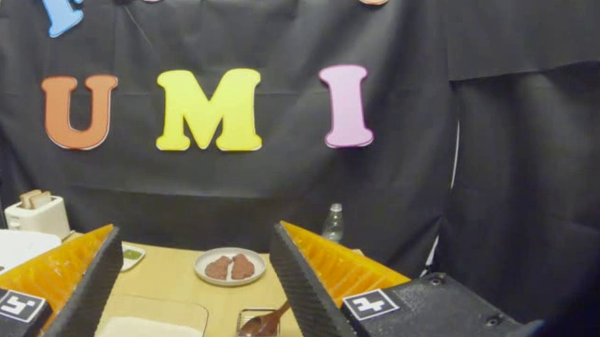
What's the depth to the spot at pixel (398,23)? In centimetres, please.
about 99.5 cm
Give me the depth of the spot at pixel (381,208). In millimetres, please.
about 1065 mm
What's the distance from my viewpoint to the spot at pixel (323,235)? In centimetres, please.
about 82.2 cm
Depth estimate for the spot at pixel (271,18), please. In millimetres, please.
about 944 mm
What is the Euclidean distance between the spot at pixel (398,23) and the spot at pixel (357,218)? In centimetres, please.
about 81.0 cm
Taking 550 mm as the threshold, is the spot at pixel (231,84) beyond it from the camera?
yes
